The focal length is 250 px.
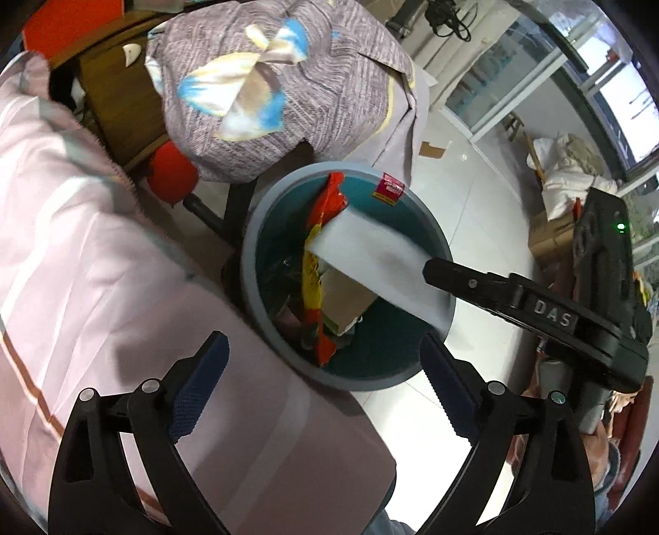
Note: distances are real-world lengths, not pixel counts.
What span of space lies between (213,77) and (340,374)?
319 millimetres

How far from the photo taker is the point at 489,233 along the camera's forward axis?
39.36 inches

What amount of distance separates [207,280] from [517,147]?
2.672 metres

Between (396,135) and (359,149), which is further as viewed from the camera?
(396,135)

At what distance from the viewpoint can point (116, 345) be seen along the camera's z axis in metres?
0.085

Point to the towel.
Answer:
(371, 259)

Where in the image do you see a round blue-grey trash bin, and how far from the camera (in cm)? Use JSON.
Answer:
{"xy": [252, 288], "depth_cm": 18.7}

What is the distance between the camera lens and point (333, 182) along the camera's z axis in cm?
24.8

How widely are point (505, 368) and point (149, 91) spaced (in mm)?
1478

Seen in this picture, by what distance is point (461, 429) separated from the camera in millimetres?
63

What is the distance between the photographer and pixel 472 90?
1.016 metres

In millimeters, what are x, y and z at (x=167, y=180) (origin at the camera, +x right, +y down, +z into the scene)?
(-378, -212, 513)

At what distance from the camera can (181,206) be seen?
1.988ft

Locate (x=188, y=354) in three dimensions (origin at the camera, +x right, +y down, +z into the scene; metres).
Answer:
(-0.066, 0.043, 0.108)

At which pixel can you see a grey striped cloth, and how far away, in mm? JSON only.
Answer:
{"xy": [297, 82], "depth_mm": 196}

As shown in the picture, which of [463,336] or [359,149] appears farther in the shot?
[463,336]

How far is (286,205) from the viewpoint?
24.8cm

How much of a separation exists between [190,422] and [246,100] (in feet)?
0.775

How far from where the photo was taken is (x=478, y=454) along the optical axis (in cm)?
4.1

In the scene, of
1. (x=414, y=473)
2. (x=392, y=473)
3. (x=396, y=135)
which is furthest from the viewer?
(x=414, y=473)
